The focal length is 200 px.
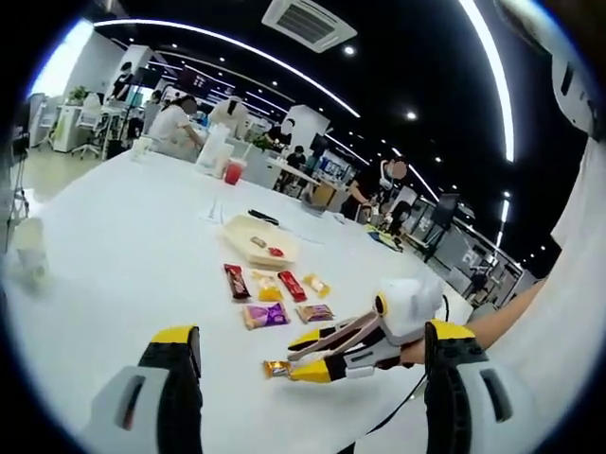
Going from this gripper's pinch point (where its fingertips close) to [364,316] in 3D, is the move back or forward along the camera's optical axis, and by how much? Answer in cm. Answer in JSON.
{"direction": "forward", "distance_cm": 10.0}

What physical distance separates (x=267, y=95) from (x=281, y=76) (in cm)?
136.1

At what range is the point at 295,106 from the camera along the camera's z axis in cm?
525.6

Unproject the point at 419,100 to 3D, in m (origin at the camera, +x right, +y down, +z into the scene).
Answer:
(1.938, -2.322, 2.532)

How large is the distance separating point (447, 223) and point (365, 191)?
96.2 centimetres

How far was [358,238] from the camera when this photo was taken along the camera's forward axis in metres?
1.18

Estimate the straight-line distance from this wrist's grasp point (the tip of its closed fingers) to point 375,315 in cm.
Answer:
13.3

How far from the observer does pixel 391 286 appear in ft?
0.69

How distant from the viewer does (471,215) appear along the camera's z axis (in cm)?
481.7

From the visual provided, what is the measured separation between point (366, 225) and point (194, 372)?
5.986 ft

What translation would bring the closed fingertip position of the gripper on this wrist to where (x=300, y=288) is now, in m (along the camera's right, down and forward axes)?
(-0.016, 0.072, 0.305)

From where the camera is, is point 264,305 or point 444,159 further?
point 444,159

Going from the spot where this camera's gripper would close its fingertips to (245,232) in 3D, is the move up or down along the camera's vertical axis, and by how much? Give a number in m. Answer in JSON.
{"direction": "up", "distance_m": 0.053}

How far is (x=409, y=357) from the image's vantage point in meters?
0.19

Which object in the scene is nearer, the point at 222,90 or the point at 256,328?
the point at 256,328

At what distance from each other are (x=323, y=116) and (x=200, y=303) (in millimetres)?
6222

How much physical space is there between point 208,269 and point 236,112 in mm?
2363

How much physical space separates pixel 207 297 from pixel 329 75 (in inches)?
172.63

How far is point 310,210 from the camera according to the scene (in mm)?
1150

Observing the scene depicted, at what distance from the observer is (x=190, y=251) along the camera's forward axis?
36.3 centimetres

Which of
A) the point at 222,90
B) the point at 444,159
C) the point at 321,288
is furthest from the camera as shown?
the point at 222,90

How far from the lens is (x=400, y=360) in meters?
0.19

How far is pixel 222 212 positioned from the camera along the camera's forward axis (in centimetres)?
59.8

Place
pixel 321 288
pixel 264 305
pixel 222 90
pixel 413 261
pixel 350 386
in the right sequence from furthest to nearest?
pixel 222 90 > pixel 413 261 > pixel 321 288 > pixel 264 305 > pixel 350 386

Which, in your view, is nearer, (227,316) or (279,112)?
(227,316)

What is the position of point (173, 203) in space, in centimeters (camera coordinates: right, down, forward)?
(-39.0, -8.5, 47.7)

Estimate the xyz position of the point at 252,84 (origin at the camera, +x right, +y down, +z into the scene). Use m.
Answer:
(-1.804, -4.715, 4.871)
